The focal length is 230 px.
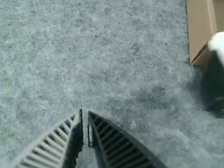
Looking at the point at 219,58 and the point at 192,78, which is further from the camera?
the point at 192,78

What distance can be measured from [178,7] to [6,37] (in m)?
0.18

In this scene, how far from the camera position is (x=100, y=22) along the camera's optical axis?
0.23 m

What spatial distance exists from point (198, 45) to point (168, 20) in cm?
5.1

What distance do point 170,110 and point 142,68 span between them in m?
0.04

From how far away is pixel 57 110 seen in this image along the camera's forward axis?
0.587 feet

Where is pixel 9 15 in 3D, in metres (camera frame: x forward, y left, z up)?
(0.217, 0.097, 0.065)

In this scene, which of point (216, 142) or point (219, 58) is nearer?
point (219, 58)

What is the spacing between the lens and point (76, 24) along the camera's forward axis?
0.22 m

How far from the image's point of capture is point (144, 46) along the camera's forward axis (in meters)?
0.22

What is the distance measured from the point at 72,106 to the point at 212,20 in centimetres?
13.2

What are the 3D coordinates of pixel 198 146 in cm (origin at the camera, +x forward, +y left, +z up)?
(18.0, -6.7, -4.9)

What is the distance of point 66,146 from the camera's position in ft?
0.32

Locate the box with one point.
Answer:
(197, 21)

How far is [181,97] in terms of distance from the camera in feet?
0.65

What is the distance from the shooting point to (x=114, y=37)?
22.0cm

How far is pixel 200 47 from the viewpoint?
0.656 feet

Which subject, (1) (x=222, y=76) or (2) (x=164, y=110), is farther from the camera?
(2) (x=164, y=110)
